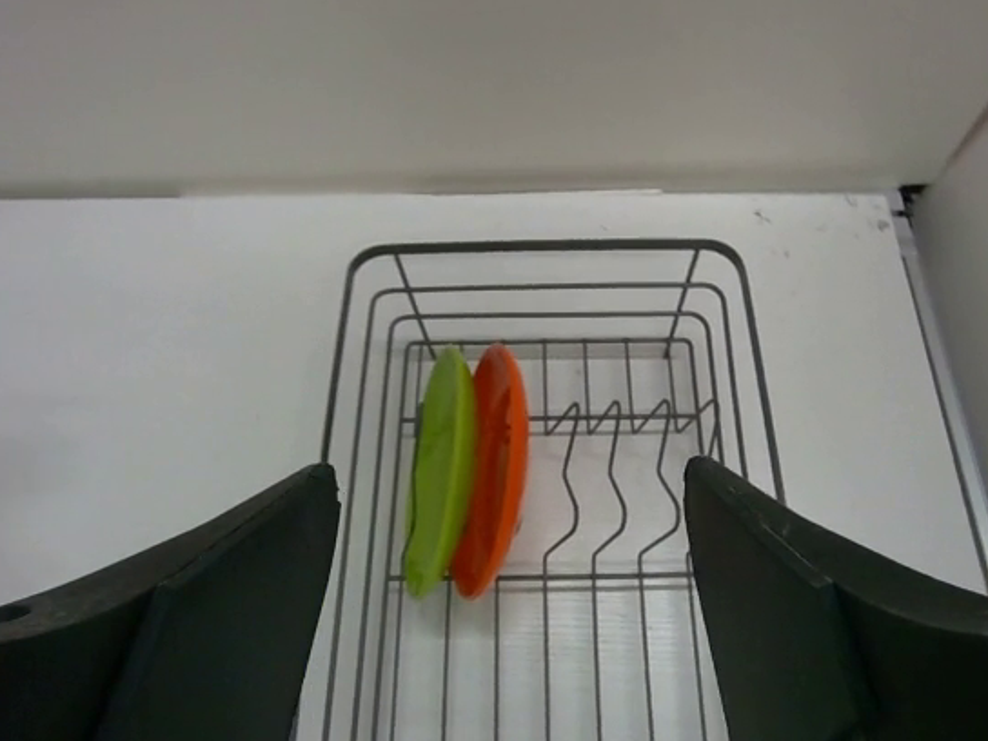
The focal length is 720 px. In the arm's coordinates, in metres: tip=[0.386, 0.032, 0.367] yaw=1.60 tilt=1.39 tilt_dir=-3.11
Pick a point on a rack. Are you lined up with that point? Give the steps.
Rack: at (543, 247)
Going straight down, the gripper lands at: (544, 683)
Gap right in the image ~ 0.006 m
Gap up in the image ~ 0.242 m
Image right, in the arm's axes = (cos(yaw), sin(yaw)) = (cos(1.60), sin(1.60)) = (-0.029, 1.000)
Image up, in the arm's axes = (-sin(yaw), cos(yaw)) = (-1.000, -0.029)
Move = gap right * image right + gap up * image up = 0.006 * (-0.029, 1.000) + 0.242 * (-1.000, -0.029) = (-0.242, -0.001) m
Target = tip + move = (0.386, 0.032) + (-0.242, -0.001) = (0.144, 0.031) m
Distance to move = sqrt((-0.242)**2 + (-0.001)**2) = 0.242 m
Lined up (within 0.02 m)? 0.242 >= 0.02, so no
